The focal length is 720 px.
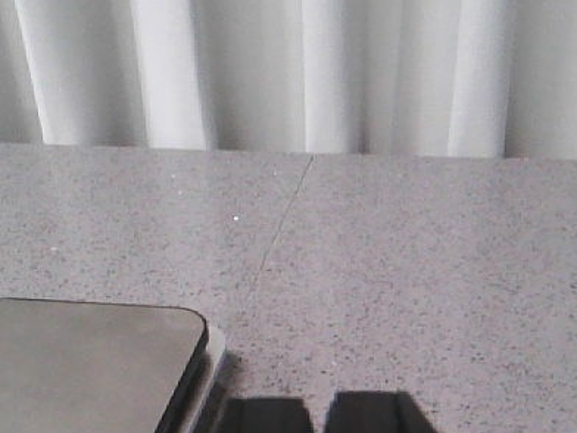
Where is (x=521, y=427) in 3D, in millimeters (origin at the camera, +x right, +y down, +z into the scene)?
(112, 102, 344)

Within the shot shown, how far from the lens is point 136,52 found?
68.6 centimetres

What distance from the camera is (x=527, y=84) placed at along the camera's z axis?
63.6 cm

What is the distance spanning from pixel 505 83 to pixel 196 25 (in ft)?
0.89

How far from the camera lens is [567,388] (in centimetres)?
36.8

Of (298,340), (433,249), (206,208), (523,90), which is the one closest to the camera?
(298,340)

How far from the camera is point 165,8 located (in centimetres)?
64.1

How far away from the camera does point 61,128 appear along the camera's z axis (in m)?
0.72

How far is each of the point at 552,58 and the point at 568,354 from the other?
0.32 meters

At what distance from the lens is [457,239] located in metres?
0.52

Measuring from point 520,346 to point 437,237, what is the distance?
13.3cm

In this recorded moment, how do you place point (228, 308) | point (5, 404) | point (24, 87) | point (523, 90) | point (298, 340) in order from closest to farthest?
point (5, 404) < point (298, 340) < point (228, 308) < point (523, 90) < point (24, 87)

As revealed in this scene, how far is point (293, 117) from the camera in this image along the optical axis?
2.236 feet

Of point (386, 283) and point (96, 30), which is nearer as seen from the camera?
point (386, 283)

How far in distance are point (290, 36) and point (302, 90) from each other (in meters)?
0.05

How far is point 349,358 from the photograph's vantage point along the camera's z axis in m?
0.40

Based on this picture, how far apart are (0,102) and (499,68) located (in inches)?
19.36

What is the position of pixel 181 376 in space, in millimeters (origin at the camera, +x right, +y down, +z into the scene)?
(-50, 74, 335)

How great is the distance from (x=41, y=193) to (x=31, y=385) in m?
0.31

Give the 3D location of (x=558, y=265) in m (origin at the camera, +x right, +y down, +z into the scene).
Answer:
(0.179, 0.033, 0.478)

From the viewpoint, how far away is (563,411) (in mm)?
353

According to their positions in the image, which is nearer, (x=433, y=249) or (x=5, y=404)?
(x=5, y=404)

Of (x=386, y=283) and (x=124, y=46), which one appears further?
(x=124, y=46)
